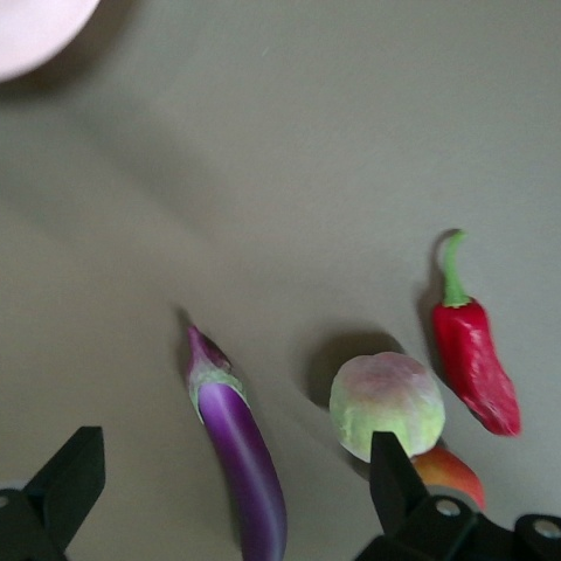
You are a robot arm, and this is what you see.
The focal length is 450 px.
For the quickest grab of the chili pepper at (477,379), should the gripper parked at the left or right edge of the picture be used? right
Working up from the photo's lower edge, would the chili pepper at (477,379) be met later than the red apple? yes
